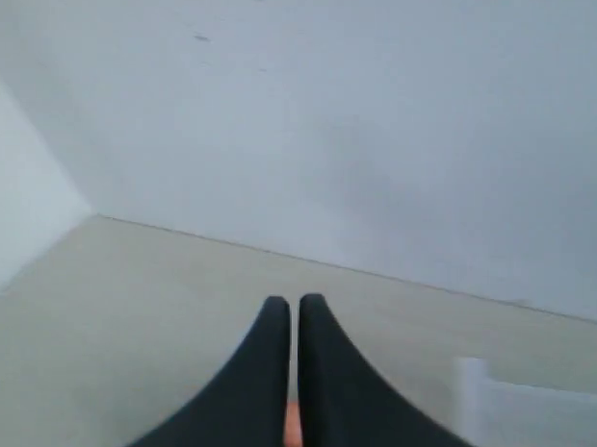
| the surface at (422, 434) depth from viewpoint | 6 cm |
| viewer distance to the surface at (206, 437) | 6 cm |
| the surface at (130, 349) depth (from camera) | 60 cm |
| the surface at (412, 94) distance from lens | 39 cm |
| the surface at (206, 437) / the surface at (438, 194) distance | 42 cm |
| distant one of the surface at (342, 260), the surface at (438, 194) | the surface at (342, 260) |
